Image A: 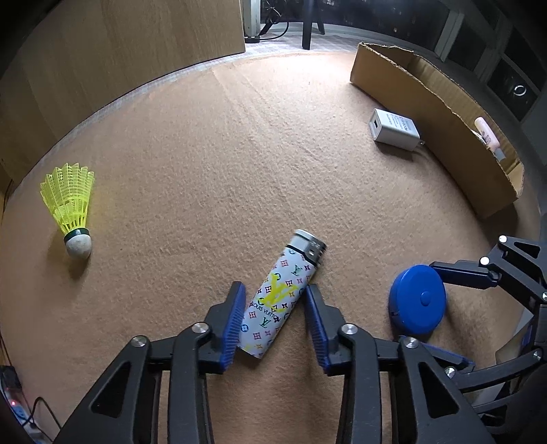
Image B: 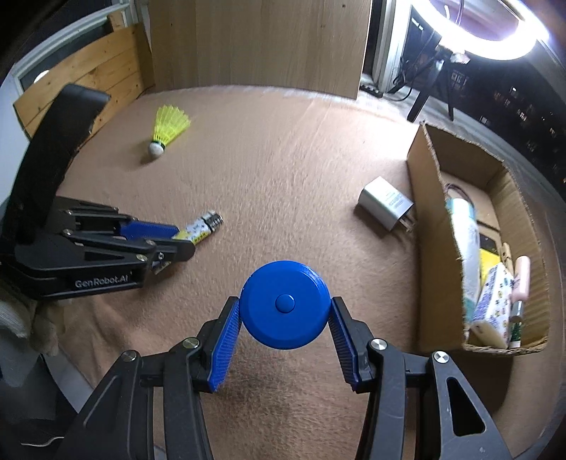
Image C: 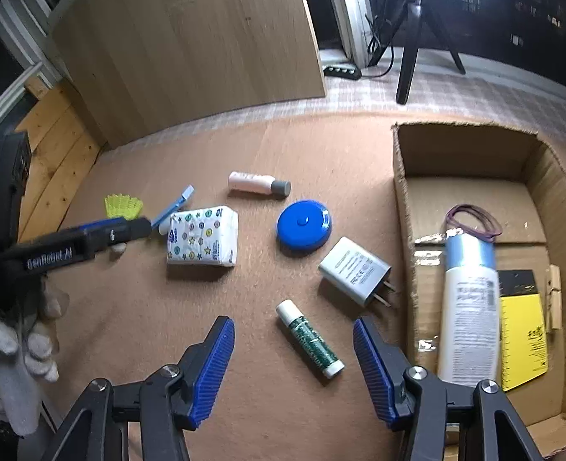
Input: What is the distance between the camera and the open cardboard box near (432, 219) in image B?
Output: 165 mm
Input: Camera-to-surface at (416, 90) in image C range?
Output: 313 mm
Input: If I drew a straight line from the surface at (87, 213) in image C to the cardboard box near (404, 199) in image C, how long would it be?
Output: 564 mm
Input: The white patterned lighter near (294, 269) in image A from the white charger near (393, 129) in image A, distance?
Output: 161 mm
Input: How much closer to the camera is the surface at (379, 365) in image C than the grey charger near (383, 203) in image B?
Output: 110 mm
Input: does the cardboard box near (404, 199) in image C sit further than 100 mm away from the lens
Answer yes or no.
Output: Yes
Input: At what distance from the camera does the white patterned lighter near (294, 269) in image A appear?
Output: 120 mm
